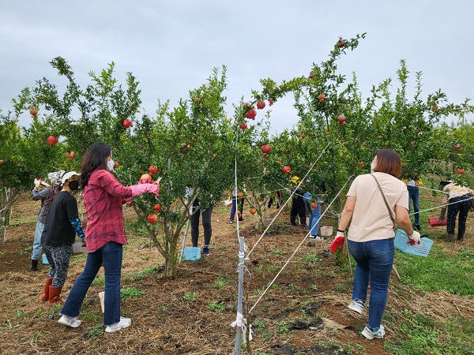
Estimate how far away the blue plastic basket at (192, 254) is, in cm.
575.8
